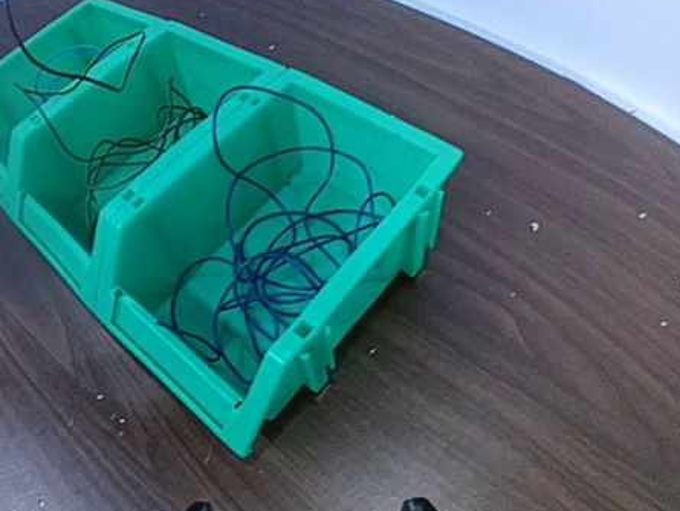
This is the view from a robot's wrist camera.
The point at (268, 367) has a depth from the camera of 0.21 m.
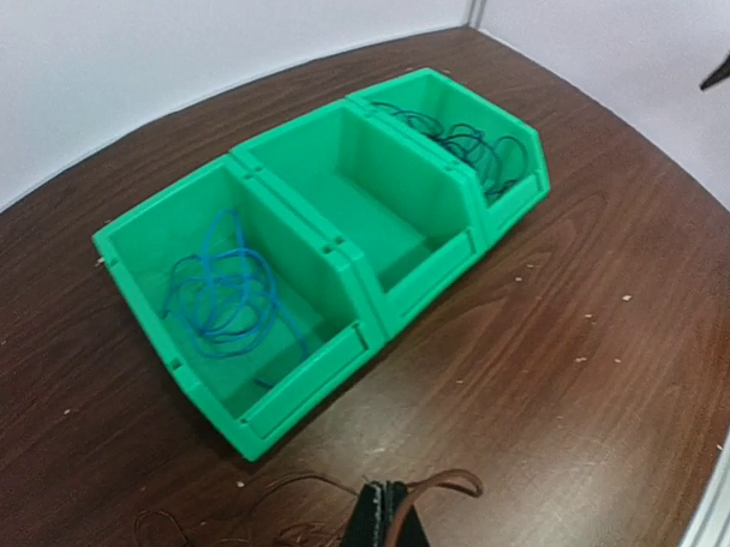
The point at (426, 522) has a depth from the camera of 0.23 m.
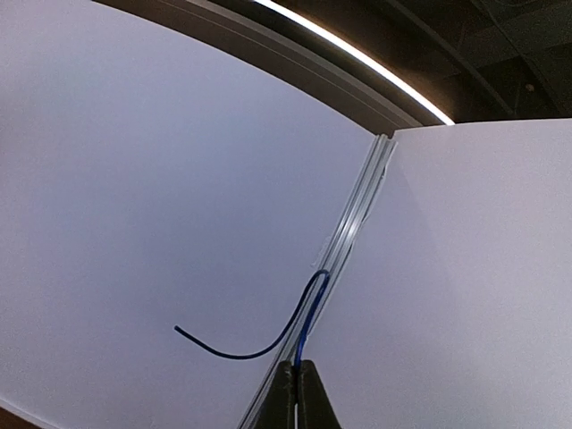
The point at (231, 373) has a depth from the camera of 0.58 m.
